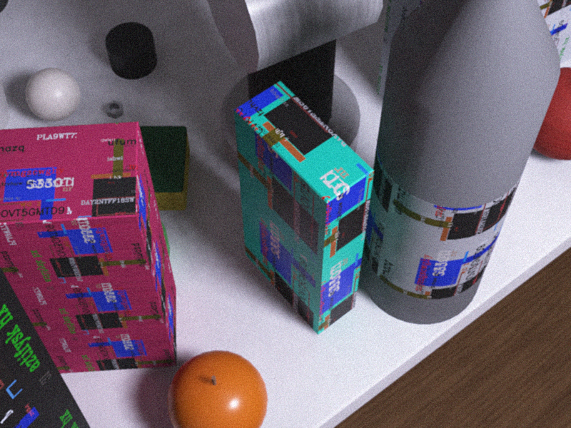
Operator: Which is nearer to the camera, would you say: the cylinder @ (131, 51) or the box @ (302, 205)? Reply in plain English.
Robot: Looking at the cylinder @ (131, 51) and the box @ (302, 205), what sits nearer the lens is the box.
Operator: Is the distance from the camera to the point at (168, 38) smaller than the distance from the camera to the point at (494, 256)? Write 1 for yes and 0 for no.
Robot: 0
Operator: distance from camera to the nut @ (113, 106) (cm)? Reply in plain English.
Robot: Seen from the camera, the nut @ (113, 106) lies at a depth of 74.5cm.
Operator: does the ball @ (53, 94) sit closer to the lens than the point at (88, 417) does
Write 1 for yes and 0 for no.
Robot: 0
